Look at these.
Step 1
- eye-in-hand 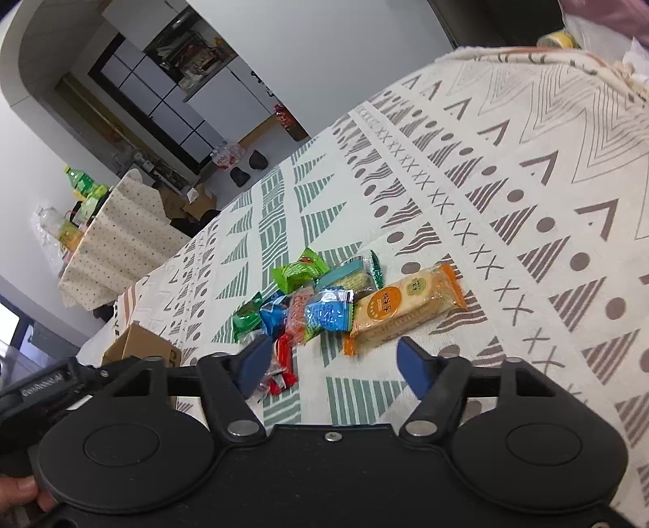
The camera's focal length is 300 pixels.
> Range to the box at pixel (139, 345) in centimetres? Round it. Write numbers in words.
thirty-seven centimetres
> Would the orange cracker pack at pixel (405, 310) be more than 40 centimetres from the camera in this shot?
no
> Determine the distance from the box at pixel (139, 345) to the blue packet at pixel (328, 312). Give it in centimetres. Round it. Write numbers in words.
thirty-one centimetres
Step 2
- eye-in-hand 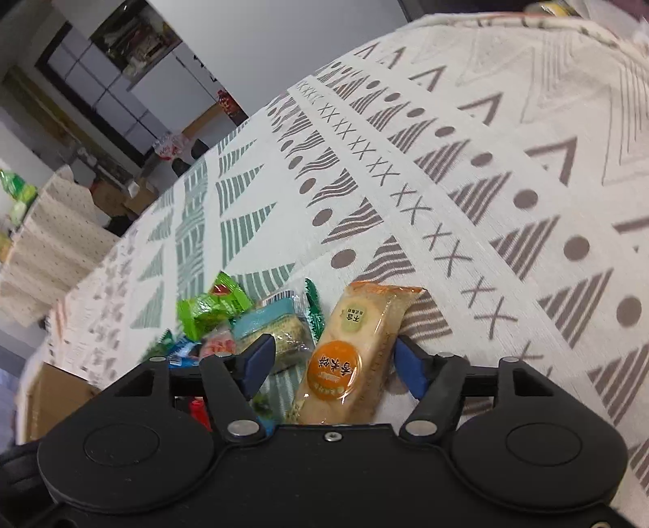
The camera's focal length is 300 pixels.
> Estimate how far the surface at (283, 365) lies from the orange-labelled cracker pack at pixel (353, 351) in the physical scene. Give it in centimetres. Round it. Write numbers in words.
seven centimetres
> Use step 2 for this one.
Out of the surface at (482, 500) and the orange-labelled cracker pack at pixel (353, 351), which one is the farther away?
the orange-labelled cracker pack at pixel (353, 351)
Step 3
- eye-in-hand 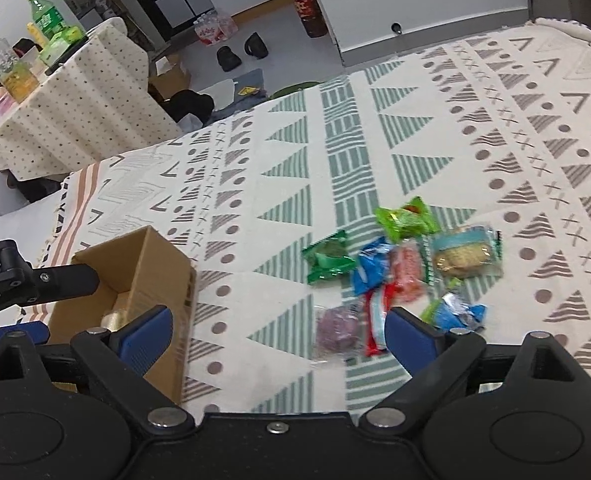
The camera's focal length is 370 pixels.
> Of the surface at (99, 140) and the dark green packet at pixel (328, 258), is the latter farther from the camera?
no
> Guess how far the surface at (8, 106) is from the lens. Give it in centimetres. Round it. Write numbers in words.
eighty-three centimetres
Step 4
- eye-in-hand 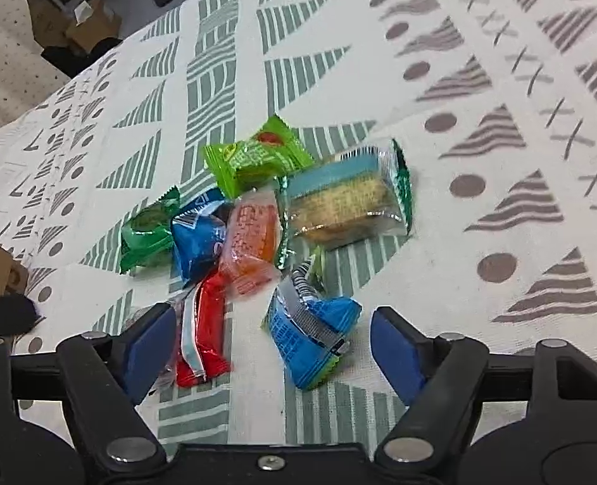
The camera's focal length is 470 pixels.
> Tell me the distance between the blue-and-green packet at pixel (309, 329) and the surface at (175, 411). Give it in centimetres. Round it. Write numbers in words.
ten centimetres
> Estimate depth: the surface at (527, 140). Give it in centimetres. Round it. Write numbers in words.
twenty-one centimetres
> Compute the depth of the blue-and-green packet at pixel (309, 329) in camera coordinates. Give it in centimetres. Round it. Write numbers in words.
twenty centimetres
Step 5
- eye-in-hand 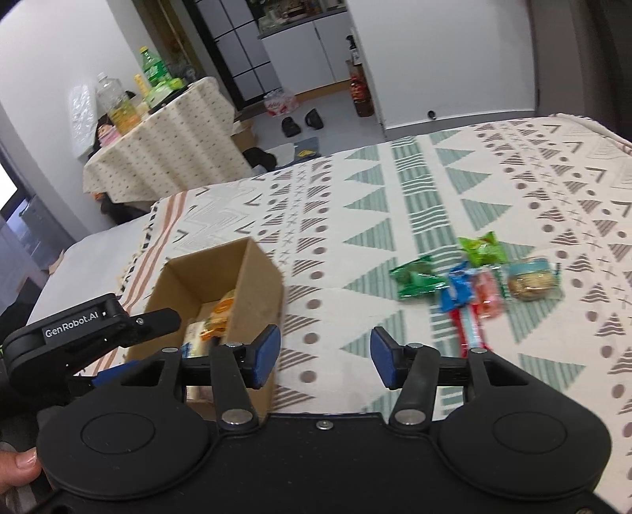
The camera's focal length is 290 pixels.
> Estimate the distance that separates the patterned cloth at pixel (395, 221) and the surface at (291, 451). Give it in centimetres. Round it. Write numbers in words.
forty-one centimetres
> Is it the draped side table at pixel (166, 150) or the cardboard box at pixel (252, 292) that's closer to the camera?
the cardboard box
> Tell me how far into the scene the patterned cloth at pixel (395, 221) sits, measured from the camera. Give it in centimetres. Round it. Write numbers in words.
forty-three centimetres
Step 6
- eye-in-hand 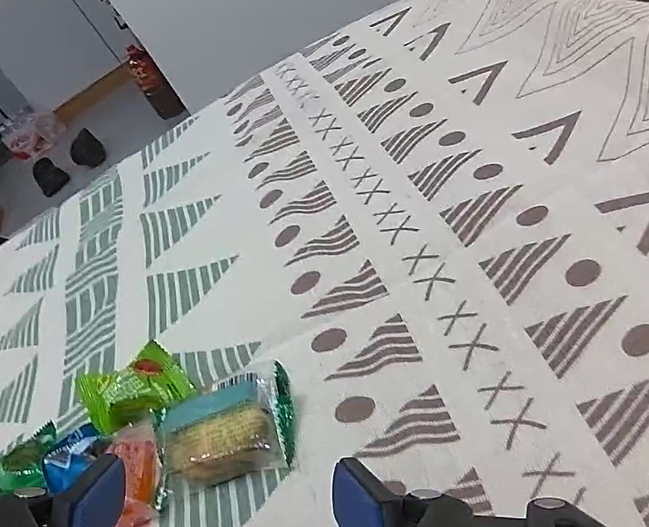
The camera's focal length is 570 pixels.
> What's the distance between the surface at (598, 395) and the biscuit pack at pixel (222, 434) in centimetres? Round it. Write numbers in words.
sixteen centimetres
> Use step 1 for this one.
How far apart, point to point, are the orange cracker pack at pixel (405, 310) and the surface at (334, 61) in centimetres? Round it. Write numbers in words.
one hundred forty-two centimetres
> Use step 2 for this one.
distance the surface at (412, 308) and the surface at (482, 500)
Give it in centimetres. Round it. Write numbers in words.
thirteen centimetres
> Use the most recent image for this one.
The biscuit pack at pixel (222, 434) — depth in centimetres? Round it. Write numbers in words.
twenty-five centimetres
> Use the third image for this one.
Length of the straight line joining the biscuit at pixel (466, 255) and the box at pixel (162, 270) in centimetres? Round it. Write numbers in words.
thirty-one centimetres
